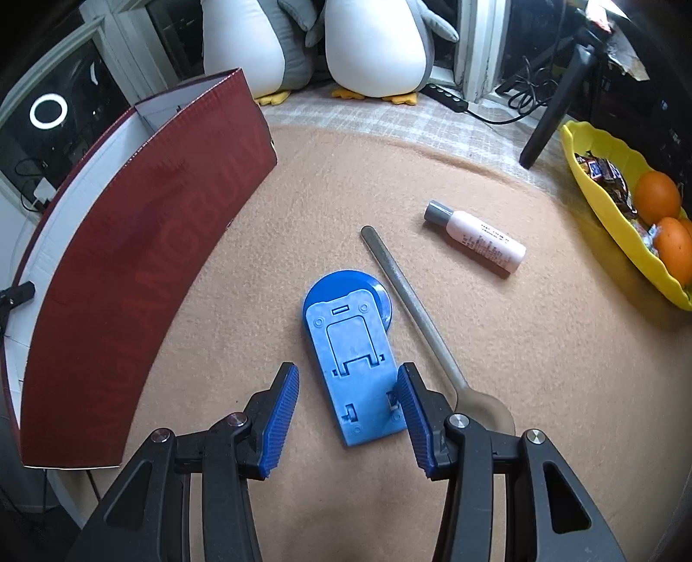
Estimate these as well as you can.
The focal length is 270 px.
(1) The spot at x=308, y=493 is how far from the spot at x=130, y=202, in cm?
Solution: 19.1 centimetres
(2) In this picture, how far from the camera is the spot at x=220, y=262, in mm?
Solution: That's 183 millimetres.
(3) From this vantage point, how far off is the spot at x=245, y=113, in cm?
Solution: Its depth is about 15.1 centimetres.
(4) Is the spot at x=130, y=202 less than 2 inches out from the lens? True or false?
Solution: false
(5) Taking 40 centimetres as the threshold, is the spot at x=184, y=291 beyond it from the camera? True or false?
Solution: false
